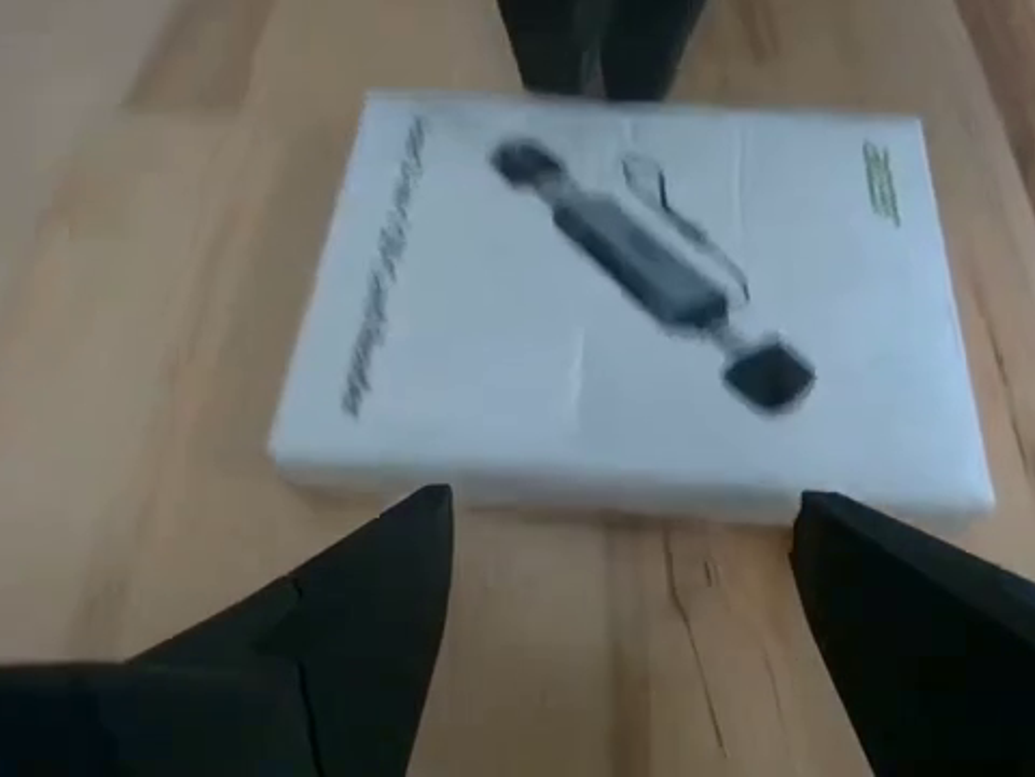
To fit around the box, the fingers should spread 11 cm.
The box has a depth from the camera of 12 cm.
